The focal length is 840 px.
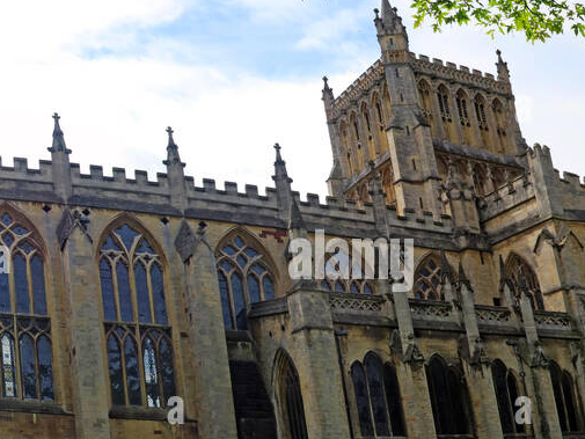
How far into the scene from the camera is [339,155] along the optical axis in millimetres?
59140

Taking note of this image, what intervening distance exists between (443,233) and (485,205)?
3963mm

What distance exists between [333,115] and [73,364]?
3571 centimetres

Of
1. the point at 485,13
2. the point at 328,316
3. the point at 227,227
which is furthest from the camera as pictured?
the point at 227,227

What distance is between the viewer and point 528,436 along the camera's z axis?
105ft

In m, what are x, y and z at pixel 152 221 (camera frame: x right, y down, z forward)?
(-5.24, 0.15, 32.22)

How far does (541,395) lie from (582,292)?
271 inches

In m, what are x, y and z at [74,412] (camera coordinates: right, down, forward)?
(-7.23, 6.47, 27.88)

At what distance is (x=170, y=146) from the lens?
33771 mm

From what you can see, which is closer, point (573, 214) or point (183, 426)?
point (183, 426)

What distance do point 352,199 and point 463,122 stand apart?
968 cm

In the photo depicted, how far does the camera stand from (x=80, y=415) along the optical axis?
27094 mm

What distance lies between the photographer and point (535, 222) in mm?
38898

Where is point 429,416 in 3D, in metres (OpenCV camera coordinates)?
(4.84, 6.95, 28.73)

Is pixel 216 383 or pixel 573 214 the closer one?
pixel 216 383

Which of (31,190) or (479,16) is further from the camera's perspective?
(31,190)

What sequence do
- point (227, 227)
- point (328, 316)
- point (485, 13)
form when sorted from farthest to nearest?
point (227, 227)
point (328, 316)
point (485, 13)

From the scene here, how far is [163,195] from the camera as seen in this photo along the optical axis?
33.0 metres

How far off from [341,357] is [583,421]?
1268 cm

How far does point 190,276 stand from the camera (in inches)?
1213

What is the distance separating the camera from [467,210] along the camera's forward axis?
4153 centimetres

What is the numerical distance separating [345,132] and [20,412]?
3638 cm

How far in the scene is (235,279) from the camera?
3372cm
